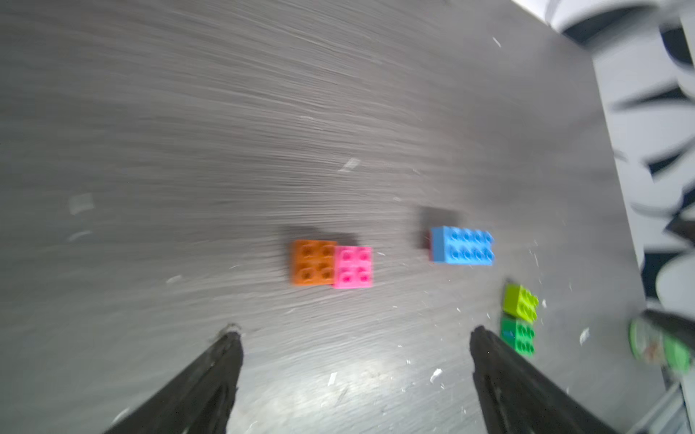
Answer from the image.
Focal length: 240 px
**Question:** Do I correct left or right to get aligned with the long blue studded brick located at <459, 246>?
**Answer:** right

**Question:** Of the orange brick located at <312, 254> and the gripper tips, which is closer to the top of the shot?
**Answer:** the orange brick located at <312, 254>

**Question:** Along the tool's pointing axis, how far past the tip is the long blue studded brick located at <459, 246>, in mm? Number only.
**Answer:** 129

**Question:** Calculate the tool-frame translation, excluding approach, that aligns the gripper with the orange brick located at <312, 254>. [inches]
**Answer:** 1.3 to the left, 1.0 down

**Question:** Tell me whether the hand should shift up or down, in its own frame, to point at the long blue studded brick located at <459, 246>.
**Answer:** down

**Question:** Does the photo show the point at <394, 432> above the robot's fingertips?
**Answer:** no

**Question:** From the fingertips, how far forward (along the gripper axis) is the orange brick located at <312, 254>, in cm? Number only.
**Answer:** 9.0

